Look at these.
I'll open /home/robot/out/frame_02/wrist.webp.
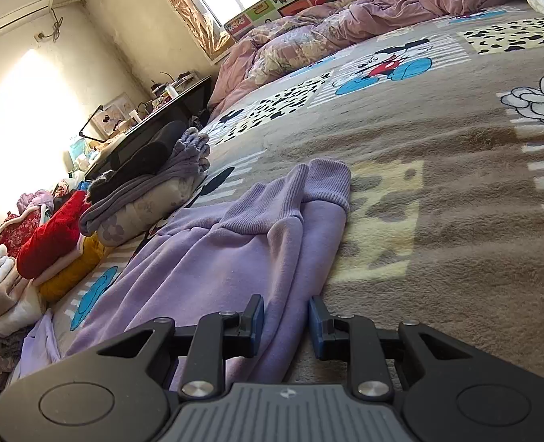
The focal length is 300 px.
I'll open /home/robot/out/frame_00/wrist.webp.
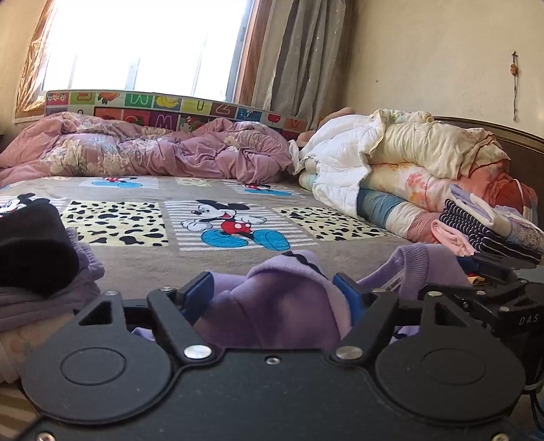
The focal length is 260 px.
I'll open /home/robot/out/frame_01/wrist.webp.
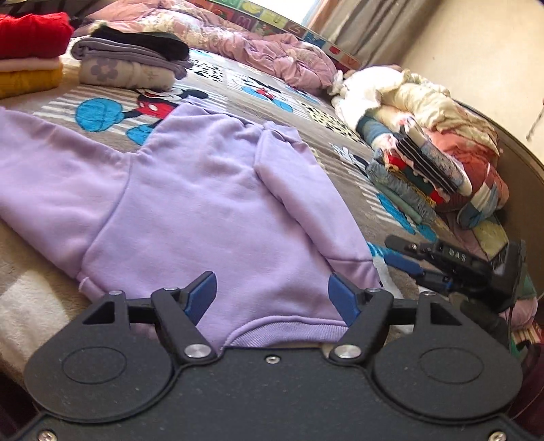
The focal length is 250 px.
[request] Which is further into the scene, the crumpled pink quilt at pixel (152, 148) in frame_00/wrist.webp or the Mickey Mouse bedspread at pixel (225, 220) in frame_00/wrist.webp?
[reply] The crumpled pink quilt
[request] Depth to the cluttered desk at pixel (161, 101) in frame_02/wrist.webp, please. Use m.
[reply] 1.721 meters
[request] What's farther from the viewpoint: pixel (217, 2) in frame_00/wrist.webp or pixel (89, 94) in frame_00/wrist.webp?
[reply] Pixel (217, 2) in frame_00/wrist.webp
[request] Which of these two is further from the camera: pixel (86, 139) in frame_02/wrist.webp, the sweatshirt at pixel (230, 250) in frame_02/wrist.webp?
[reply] Pixel (86, 139) in frame_02/wrist.webp
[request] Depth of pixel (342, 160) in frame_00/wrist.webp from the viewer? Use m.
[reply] 0.970 meters
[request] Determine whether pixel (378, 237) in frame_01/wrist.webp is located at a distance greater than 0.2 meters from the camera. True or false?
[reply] True
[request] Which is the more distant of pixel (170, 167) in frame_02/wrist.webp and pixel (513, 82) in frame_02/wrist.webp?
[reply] Pixel (170, 167) in frame_02/wrist.webp
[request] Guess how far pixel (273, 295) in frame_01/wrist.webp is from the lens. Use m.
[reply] 0.212 meters
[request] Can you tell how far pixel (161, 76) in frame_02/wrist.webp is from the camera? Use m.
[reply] 1.990 meters
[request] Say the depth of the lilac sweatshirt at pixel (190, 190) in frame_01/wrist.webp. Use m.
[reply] 0.250 meters
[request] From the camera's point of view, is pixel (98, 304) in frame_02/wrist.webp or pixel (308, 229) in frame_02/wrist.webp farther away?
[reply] Pixel (98, 304) in frame_02/wrist.webp
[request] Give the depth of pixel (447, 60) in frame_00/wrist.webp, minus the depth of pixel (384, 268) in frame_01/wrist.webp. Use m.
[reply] 0.672 meters
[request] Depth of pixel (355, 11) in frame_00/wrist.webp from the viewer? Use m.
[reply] 1.542 meters
